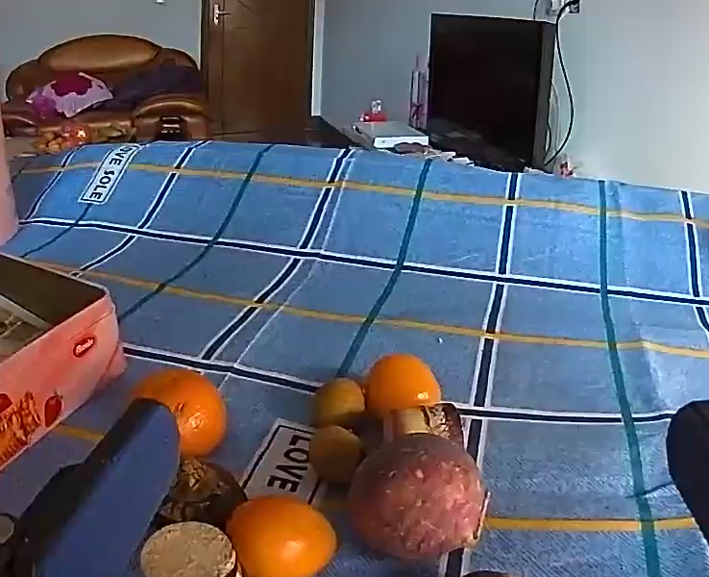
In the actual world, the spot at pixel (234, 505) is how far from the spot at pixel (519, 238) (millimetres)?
321 millimetres

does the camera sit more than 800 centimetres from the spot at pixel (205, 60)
no

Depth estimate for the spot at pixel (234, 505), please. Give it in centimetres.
22 centimetres

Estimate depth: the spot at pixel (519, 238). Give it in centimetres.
46 centimetres

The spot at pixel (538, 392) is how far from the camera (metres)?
0.31 metres

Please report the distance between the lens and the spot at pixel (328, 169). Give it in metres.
0.52 metres

